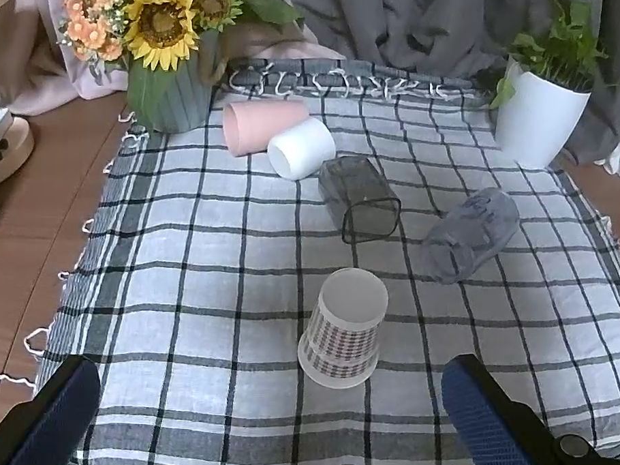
Q1. If the rule is 'grab the paper cup at x=341, y=341 unless it is closer to the camera than the white cylindrical cup at x=300, y=150', should the paper cup at x=341, y=341 be grabbed?
(A) no
(B) yes
A1. (A)

Q2. If someone accidentally deleted half the image and the part of the grey-and-white checked cloth at x=190, y=294 survived, which half went, left or right?
(A) right
(B) left
A2. (A)

